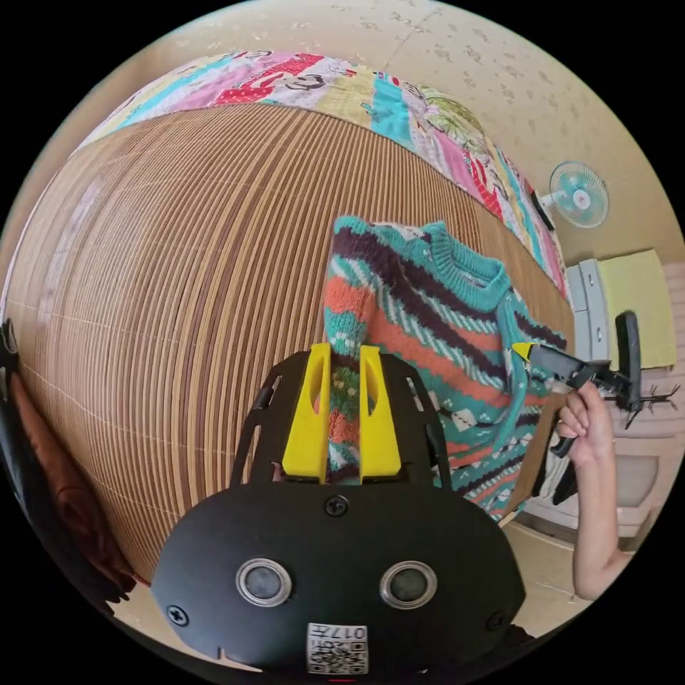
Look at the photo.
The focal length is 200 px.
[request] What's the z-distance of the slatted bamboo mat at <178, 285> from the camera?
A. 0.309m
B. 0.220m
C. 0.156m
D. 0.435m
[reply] C
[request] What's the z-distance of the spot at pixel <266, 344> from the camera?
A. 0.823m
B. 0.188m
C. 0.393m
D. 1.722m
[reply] B
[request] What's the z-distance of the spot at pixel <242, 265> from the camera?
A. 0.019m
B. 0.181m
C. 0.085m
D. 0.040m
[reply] B
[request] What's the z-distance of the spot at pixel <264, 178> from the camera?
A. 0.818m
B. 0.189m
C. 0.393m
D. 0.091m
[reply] B
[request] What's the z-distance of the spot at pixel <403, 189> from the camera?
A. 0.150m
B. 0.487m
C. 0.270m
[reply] C
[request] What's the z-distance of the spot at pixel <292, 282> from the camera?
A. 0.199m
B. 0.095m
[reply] A
